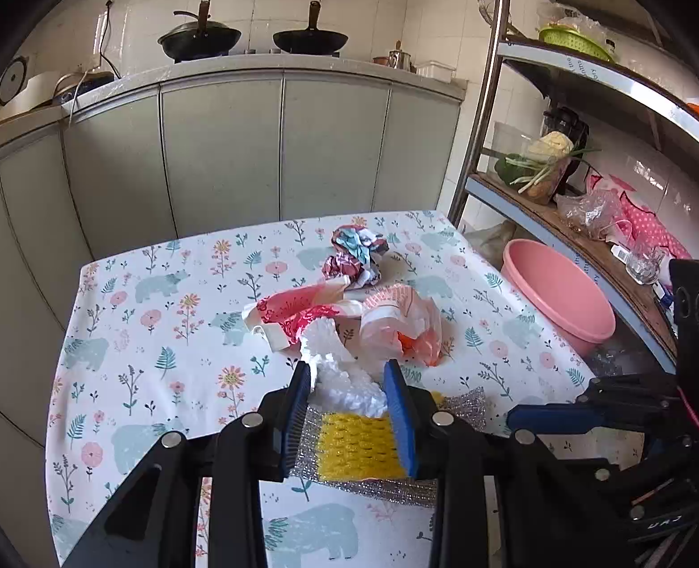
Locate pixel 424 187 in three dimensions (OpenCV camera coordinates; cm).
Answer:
(34.5, -44.8, 118.7)

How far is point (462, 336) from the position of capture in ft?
0.774

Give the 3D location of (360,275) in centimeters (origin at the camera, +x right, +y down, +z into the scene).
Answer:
(1.0, -0.8, 26.5)

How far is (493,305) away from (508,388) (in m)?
0.108

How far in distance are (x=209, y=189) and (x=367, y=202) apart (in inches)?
25.03

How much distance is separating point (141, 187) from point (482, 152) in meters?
1.032

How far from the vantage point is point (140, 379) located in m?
0.156

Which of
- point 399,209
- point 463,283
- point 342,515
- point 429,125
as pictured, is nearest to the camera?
point 342,515

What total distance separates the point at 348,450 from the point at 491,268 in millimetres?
281

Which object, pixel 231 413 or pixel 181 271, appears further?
pixel 181 271

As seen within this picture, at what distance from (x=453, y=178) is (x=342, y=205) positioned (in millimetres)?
536

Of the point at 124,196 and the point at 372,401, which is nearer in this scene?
the point at 372,401

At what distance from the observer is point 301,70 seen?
2.226 feet

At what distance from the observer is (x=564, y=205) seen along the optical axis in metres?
0.438

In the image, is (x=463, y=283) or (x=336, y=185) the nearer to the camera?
(x=463, y=283)

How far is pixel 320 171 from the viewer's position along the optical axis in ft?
3.130

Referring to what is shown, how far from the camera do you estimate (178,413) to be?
145 millimetres

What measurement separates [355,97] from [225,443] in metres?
1.025

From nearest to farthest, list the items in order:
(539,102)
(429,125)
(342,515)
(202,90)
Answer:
(342,515) → (202,90) → (539,102) → (429,125)

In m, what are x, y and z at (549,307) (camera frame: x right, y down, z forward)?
(0.239, 0.025, 0.265)

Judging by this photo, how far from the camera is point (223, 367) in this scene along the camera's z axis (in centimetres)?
18.1

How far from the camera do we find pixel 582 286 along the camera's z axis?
36.3cm

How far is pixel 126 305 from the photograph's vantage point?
0.207 meters
